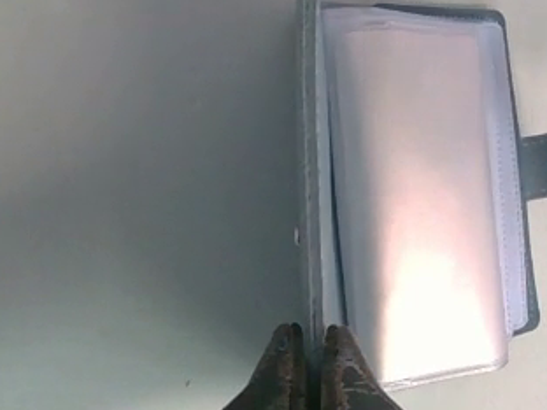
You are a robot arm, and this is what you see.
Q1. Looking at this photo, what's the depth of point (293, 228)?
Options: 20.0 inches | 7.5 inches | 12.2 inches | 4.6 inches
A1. 7.5 inches

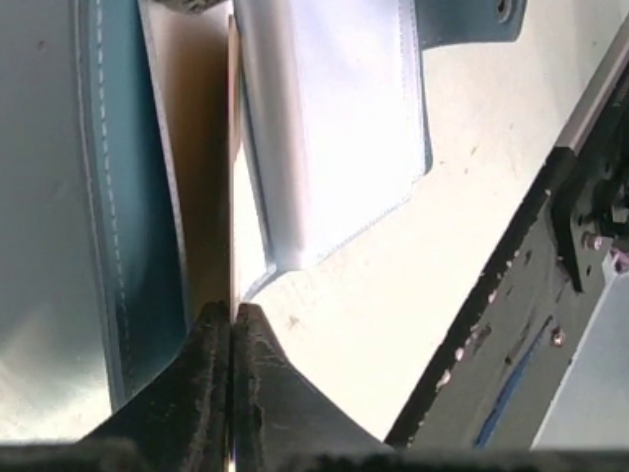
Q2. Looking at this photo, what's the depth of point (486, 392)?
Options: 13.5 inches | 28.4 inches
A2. 13.5 inches

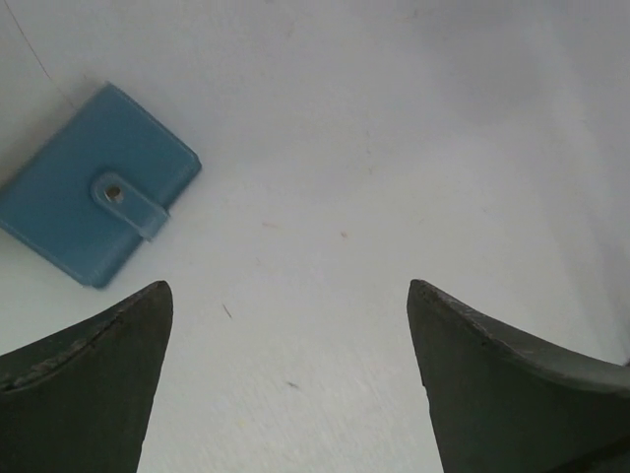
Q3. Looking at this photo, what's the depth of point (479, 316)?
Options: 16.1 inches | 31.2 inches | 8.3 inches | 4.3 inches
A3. 4.3 inches

